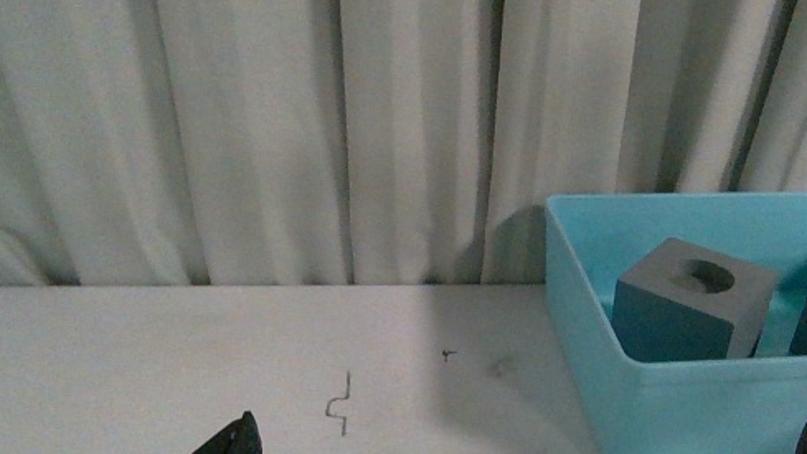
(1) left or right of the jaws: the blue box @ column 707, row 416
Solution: Right
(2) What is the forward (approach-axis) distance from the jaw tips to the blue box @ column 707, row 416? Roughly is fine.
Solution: ~224 millimetres
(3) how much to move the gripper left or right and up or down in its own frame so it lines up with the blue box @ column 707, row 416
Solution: 142 millimetres right and 194 millimetres down
